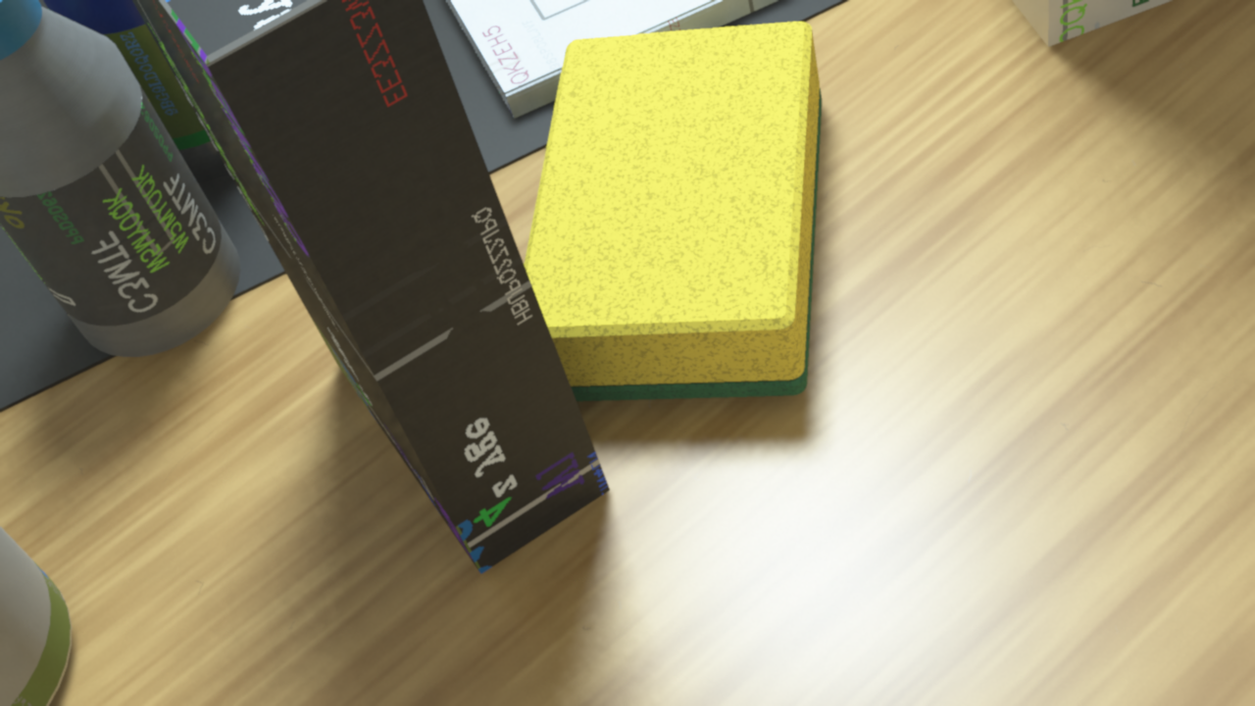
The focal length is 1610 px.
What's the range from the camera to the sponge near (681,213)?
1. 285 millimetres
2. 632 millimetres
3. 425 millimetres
3

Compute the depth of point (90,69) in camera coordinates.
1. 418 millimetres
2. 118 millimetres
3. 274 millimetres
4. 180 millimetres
1

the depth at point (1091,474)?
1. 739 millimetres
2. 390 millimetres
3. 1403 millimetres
2

